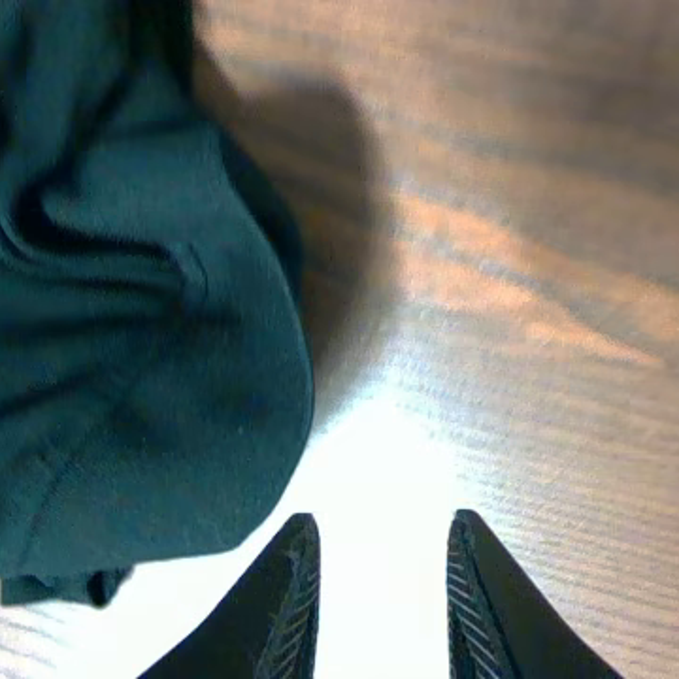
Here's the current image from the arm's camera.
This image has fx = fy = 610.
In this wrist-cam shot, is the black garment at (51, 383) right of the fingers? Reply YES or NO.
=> NO
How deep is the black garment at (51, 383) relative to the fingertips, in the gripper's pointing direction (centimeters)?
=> Around 7.9 centimeters
